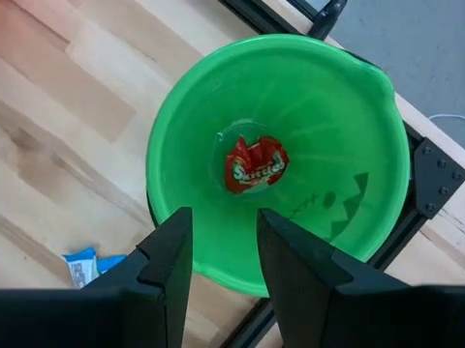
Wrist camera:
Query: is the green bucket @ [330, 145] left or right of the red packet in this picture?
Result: Right.
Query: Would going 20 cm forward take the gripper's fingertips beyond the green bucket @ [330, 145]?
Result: Yes.
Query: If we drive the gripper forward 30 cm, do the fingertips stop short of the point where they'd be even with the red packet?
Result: No.
